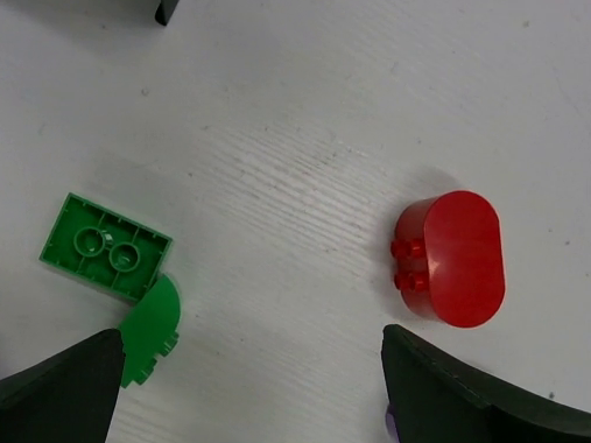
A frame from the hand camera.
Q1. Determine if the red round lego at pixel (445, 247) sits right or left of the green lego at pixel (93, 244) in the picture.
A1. Right

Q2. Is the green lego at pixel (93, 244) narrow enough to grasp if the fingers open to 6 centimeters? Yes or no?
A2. Yes

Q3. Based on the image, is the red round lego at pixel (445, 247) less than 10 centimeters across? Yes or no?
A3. Yes

